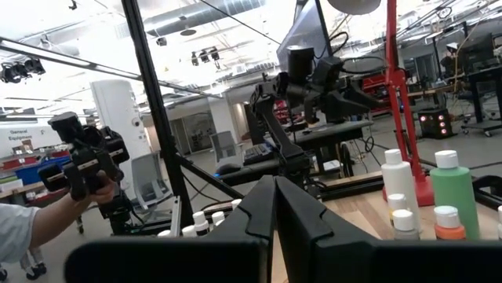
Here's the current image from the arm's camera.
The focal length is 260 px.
In the wrist-mounted camera's picture, how far above or below the tool's aim does the orange bottle at (449, 228) appear? Reply in plain English.

That's 0.175 meters down, gripper frame.

What lateral correction lines the TCP up with the green bottle at (452, 181)? Reply in plain English.

Should be 0.286 meters right.

Determine if the end effector, advanced 0.3 meters along its pointing direction, would still be short of the orange bottle at (449, 228). Write 1 for yes and 0 for no.

0

Tell me how much farther the gripper must advance to line up with the white cap at (447, 157). Reply in plain English.

Still 0.258 meters.

For alignment with the white cap at (447, 157), would you move the gripper left or right? Reply in plain English.

The white cap at (447, 157)? right.

The orange bottle at (449, 228) — left of the gripper or not? Write 1 for yes and 0 for no.

0

